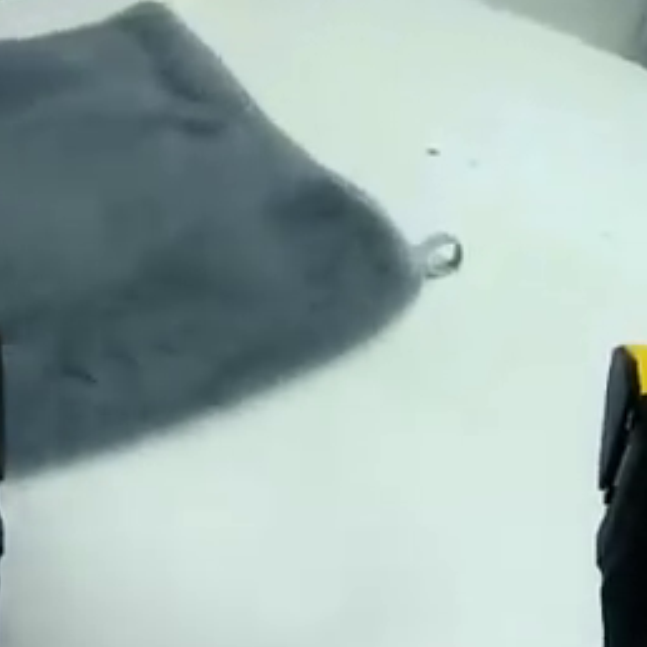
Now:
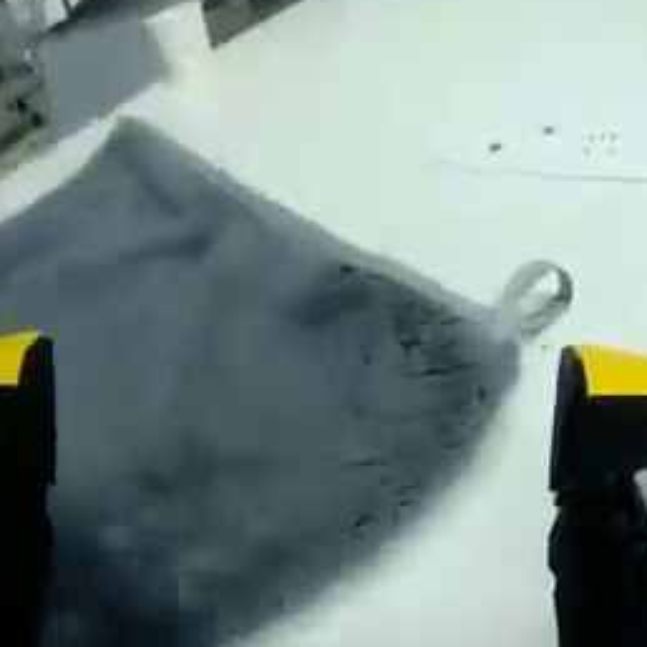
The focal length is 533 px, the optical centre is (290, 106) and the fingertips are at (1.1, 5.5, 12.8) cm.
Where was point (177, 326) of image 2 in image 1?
[181, 185]
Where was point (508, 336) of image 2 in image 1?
[418, 273]
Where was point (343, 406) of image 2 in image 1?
[304, 279]
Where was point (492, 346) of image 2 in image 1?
[409, 274]
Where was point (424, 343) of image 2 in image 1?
[375, 257]
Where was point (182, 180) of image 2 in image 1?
[204, 74]
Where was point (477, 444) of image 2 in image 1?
[384, 328]
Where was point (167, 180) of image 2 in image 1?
[187, 68]
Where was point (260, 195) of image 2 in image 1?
[261, 110]
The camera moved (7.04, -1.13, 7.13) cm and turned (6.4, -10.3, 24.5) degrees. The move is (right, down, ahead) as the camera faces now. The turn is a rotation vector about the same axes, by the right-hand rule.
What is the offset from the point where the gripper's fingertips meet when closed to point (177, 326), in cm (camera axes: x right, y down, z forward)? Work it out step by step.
Match in image 1: (181, 185)
Lens distortion: significant, but it mostly cancels in the depth
Without the rotation = (181, 185) rotated by (-6.4, 10.3, -24.5) degrees = (329, 263)
Disparity in x = 329 - 177 = 152 px
Pixels from centre = 329 - 290 = 39 px
Depth = (focal length * move right - pixels from centre * move ahead) / disparity = (533 * 7.04 - 39 * 7.13) / 152 = (3752.32 - 278.07) / 152 = 3474.25 / 152 = 22.9 cm
Right of the camera: about -5.3 cm
Down from the camera: about 10.2 cm
From the fingertips = (right, down, depth) - fingertips = (-5.3, 10.2, 22.9) - (1.1, 5.5, 12.8) = (-6.4, 4.7, 10.1) cm
Between the fingers? no
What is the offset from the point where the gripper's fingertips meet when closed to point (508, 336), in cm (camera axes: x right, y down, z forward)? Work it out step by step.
Match in image 1: (418, 273)
Lens distortion: too large to triangulate
Depth: about 16.0 cm
Right of the camera: about 7.5 cm
Down from the camera: about 7.9 cm
From the fingertips = (right, down, depth) - fingertips = (7.5, 7.9, 16.0) - (1.1, 5.5, 12.8) = (6.4, 2.4, 3.2) cm
Between the fingers? no
